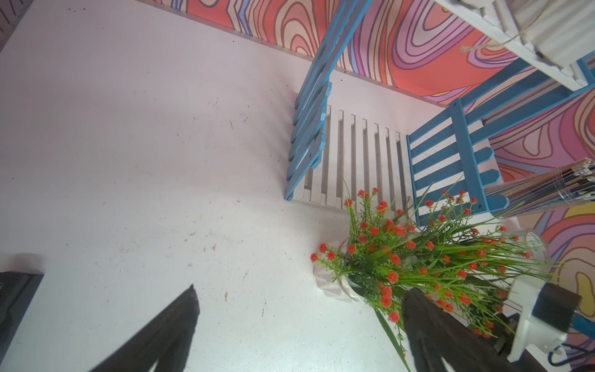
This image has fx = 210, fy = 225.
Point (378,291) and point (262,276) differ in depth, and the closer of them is point (378,291).
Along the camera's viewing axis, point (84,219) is 10.2in out.
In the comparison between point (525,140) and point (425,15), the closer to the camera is point (425,15).
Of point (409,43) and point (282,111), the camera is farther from point (409,43).
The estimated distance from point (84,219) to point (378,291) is 14.1in.
